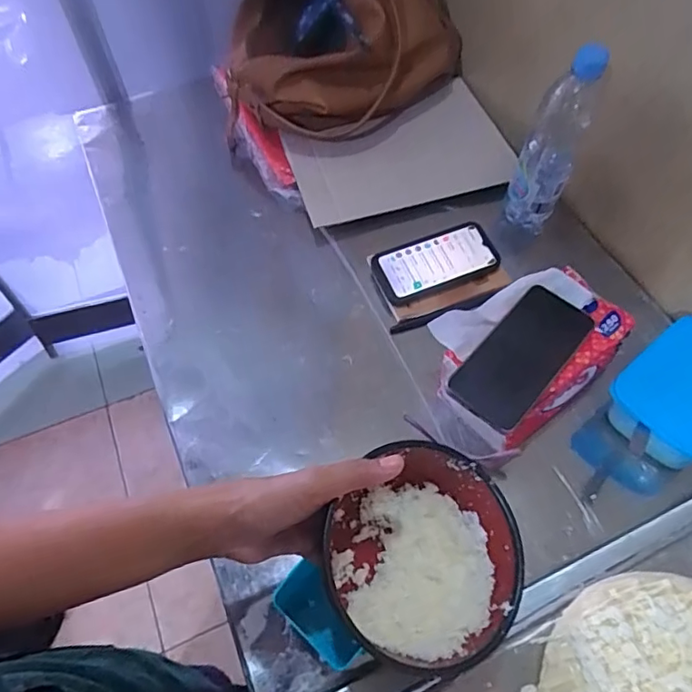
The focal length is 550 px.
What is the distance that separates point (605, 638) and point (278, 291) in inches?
19.80

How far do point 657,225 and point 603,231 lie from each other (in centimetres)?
6.6

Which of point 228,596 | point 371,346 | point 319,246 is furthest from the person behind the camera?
point 319,246

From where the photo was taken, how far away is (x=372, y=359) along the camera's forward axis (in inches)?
25.80

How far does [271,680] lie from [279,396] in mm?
282

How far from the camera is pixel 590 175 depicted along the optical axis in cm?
70.3

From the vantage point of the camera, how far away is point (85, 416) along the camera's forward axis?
142.6 centimetres

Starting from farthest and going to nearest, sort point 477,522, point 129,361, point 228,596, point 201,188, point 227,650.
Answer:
point 129,361 → point 227,650 → point 201,188 → point 228,596 → point 477,522

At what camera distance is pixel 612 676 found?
0.396 m

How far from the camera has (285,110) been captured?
77.6cm

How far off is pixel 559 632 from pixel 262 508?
259 mm

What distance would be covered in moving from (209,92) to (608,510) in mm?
836

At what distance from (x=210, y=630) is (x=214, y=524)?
37.95 inches

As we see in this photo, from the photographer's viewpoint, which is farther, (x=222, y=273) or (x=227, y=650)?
(x=227, y=650)

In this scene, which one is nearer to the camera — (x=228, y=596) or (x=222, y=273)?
(x=228, y=596)

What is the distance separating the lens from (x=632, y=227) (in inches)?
27.02

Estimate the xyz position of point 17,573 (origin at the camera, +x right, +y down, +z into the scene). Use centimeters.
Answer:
(-19.2, 13.3, 32.0)

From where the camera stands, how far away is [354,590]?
0.393m

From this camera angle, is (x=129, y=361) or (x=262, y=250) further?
(x=129, y=361)

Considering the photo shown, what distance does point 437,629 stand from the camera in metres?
0.377

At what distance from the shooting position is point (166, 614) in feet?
3.807

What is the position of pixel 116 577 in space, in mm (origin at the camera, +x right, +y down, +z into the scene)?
(-143, 145, 343)

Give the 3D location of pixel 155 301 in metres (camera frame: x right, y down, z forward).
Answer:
(-0.242, -0.056, 0.696)
